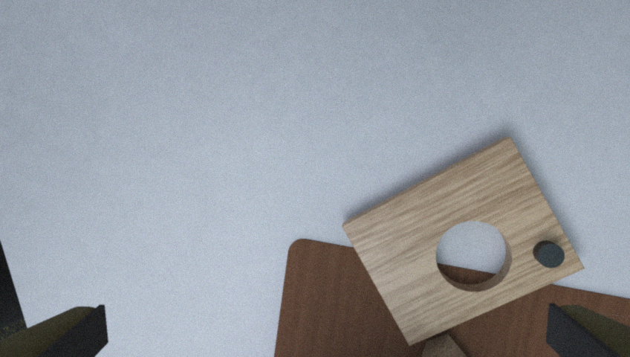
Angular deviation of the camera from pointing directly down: 11 degrees
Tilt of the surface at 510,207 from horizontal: 0 degrees
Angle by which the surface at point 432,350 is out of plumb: 0 degrees
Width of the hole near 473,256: 0.04 metres
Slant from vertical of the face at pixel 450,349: 24 degrees
